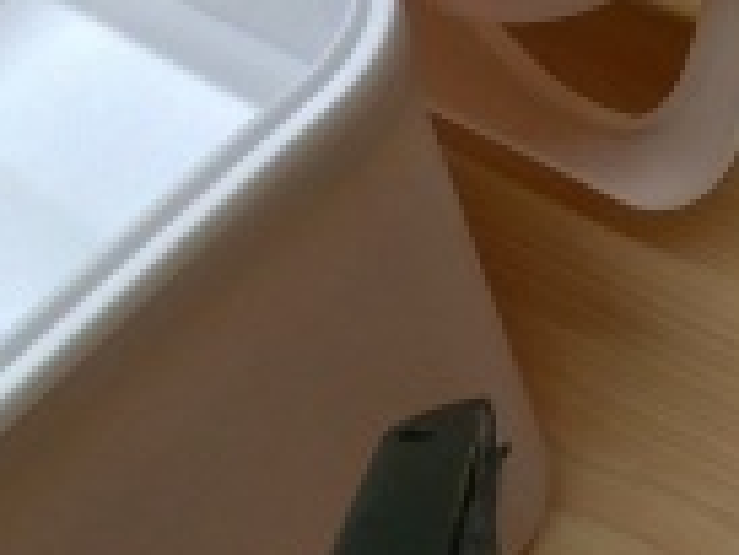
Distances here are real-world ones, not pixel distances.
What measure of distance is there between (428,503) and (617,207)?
224mm

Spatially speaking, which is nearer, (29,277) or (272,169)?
(272,169)

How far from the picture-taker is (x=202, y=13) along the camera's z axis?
0.21 meters

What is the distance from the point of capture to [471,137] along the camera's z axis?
330 mm

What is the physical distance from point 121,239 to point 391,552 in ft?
0.24

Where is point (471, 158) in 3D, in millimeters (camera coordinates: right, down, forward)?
(29, -32, 325)

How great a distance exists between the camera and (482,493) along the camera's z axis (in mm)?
92

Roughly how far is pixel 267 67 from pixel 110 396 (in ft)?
0.24

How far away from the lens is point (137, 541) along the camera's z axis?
16.0 centimetres

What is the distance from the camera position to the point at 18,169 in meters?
0.20

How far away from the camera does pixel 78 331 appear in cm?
13.7

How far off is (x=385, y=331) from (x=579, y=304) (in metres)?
0.12

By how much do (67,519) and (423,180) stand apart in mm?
65

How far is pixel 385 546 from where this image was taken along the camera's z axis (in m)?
0.08

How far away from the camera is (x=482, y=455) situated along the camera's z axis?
0.10 metres

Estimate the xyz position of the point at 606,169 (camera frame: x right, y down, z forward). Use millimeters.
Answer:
(53, -24, 259)

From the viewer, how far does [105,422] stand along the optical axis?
0.15 metres

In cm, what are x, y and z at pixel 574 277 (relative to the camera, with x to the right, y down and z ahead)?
(5.1, 0.0, 28.8)
